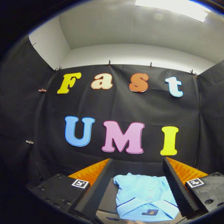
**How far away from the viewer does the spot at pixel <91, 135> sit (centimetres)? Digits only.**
86.8

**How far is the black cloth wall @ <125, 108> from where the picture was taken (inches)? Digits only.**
35.7

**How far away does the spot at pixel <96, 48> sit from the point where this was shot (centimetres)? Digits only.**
195.1

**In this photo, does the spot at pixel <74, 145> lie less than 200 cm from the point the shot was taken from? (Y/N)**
Y.

